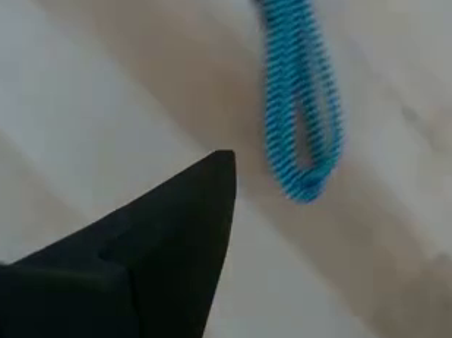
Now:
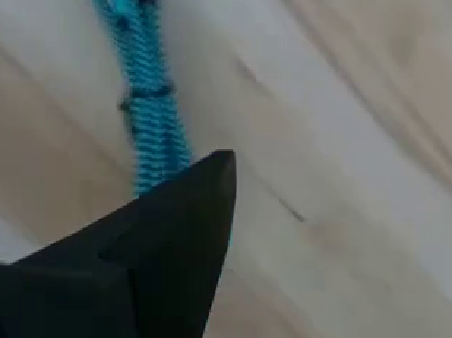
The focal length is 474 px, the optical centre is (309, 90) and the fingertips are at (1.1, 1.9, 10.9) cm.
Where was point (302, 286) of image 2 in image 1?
[415, 188]
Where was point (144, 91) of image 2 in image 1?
out of view
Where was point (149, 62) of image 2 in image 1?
out of view
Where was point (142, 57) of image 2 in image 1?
out of view
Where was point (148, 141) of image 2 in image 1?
[280, 33]
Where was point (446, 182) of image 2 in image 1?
out of view
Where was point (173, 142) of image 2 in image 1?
[303, 35]
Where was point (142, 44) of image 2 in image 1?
out of view
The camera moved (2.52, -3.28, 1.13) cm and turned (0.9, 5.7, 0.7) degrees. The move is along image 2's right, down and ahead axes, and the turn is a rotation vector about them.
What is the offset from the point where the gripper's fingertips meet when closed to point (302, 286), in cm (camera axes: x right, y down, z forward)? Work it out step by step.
In image 1: (415, 188)
Lens distortion: small
Corrected for the turn = (415, 188) rotated by (-0.9, -5.7, -0.7) degrees = (368, 193)
Disparity in y = 193 - 286 = -93 px
Pixels from centre = 193 - 90 = 103 px
Depth = (focal length * move down - pixels from centre * move ahead) / disparity = (474 * (-3.28) - 103 * 1.13) / (-93) = (-1554.72 - 116.39) / (-93) = -1671.11 / (-93) = 18.0 cm
Right of the camera = (x - centre x) * depth / focal length = (302 - 309) * 18.0 / 474 = -0.3 cm
Down from the camera = (y - centre y) * depth / focal length = (286 - 90) * 18.0 / 474 = 7.4 cm
Offset = (right, down, depth) - fingertips = (-0.3, 7.4, 18.0) - (1.1, 1.9, 10.9) = (-1.4, 5.5, 7.1) cm
Would closing now pinch that exact spot? no
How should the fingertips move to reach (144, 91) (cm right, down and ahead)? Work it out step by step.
In image 1: out of view, so can't triangulate
Estimated depth ≈ 14.1 cm
Right of the camera = (x - centre x) * depth / focal length = (144 - 309) * 14.1 / 474 = -4.9 cm
Down from the camera = (y - centre y) * depth / focal length = (91 - 90) * 14.1 / 474 = 0.0 cm
Offset = (right, down, depth) - fingertips = (-4.9, 0.0, 14.1) - (1.1, 1.9, 10.9) = (-6.0, -1.9, 3.2) cm
Would closing now pinch that exact spot? no
